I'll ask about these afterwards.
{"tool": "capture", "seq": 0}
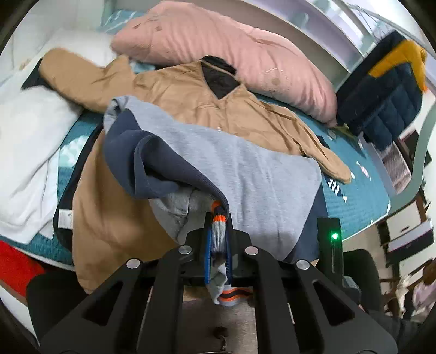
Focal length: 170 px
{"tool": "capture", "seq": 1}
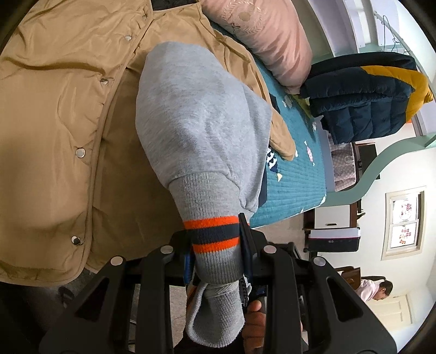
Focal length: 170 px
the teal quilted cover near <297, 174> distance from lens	59 cm
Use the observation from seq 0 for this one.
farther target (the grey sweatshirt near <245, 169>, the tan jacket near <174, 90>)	The tan jacket
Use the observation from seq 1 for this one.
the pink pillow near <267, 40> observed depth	38 cm
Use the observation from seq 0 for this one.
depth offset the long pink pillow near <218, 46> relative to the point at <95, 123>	14 cm
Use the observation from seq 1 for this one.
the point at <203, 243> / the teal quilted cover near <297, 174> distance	60 cm
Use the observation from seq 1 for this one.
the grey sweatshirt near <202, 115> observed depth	12 cm
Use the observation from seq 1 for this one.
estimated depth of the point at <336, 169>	103 cm
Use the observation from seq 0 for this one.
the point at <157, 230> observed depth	20 cm
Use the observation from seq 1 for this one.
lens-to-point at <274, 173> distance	44 cm
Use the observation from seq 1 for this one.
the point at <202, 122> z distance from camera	12 cm
